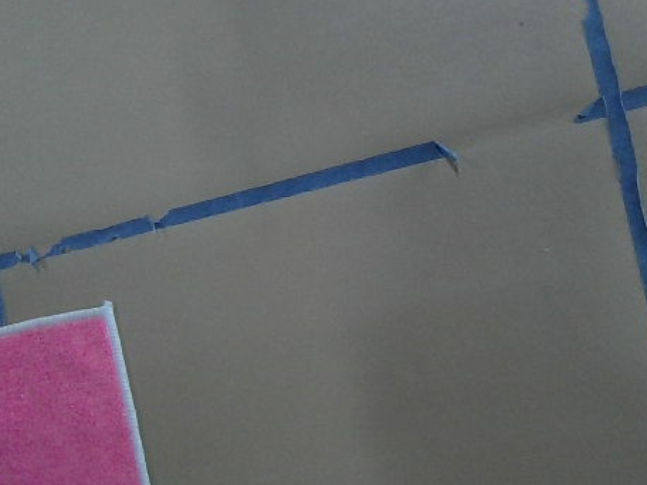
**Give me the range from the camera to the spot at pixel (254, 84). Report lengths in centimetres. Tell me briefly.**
Somewhere near 38.5 cm.

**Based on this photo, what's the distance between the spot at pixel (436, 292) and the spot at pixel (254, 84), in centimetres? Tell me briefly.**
It comes to 16.0 cm.

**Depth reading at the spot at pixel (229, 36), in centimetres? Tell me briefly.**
It's 38.9 cm away.

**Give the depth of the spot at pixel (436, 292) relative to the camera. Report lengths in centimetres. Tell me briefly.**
35.5 cm from the camera.

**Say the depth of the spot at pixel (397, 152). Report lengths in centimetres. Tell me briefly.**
It's 35.8 cm away.

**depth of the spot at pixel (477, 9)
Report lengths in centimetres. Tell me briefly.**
Roughly 34.1 cm from the viewpoint.

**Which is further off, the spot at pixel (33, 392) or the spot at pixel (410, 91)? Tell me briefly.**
Looks like the spot at pixel (33, 392).

